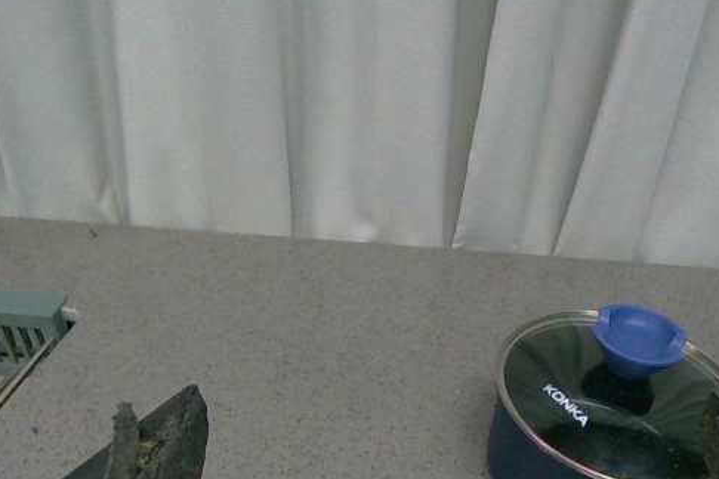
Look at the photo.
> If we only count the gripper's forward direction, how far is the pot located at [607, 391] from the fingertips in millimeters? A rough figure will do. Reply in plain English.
232 millimeters.
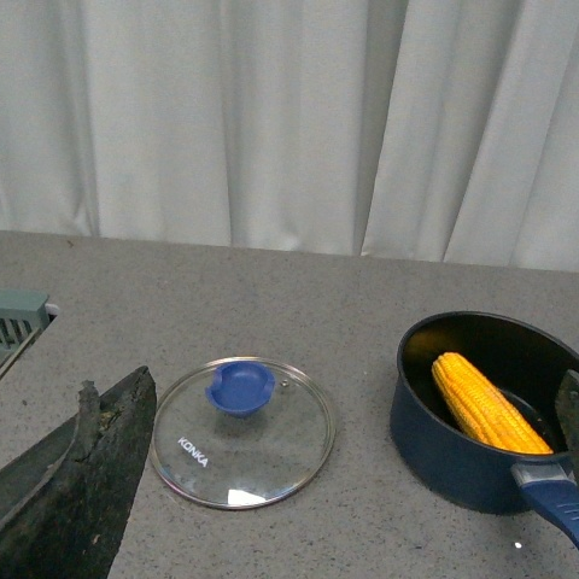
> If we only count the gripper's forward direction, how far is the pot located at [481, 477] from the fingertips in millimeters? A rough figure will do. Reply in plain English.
164 millimeters.
